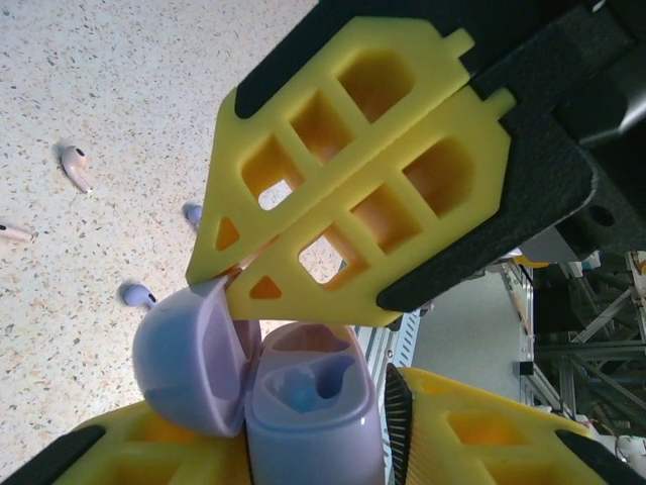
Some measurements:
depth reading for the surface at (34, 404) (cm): 23
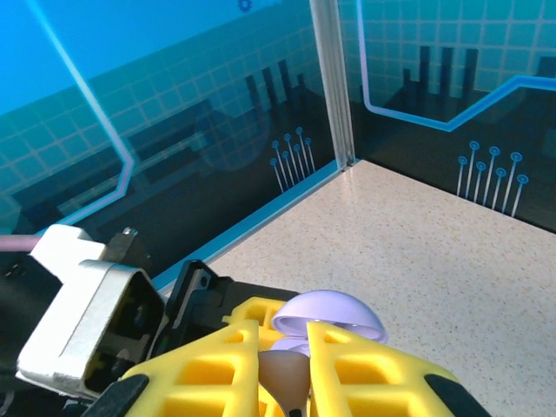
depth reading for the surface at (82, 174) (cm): 59
